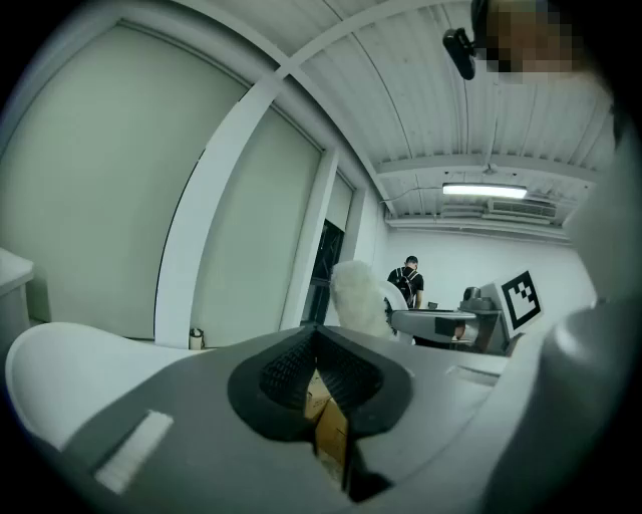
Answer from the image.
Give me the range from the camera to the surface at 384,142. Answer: 1.46 metres
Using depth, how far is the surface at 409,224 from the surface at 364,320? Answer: 3.01 metres
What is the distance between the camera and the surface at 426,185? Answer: 1.91 metres
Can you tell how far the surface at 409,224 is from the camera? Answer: 2.58 metres
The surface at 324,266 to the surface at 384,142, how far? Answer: 1.76 metres
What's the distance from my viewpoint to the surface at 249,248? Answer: 1.03 metres
